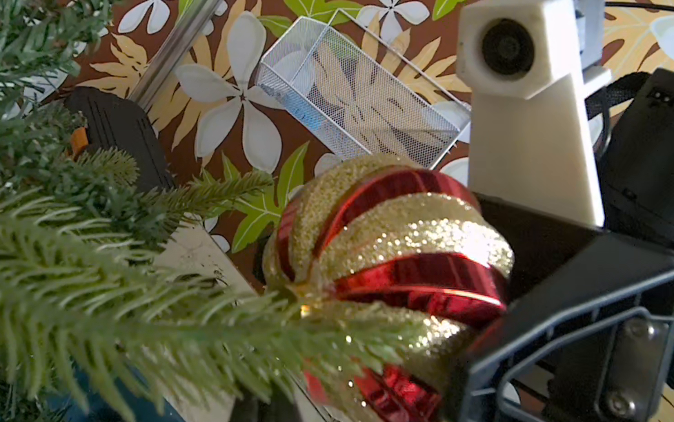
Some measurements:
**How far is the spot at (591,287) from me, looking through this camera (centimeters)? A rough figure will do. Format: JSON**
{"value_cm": 14}

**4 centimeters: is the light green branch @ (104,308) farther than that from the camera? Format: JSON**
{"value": true}

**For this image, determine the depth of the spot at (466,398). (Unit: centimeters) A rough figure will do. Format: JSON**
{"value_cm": 12}

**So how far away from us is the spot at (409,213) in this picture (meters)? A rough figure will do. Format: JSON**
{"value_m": 0.13}

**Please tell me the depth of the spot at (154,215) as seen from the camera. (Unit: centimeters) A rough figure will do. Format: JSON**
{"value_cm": 14}

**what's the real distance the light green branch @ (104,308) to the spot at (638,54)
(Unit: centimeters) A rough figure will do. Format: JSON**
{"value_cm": 72}

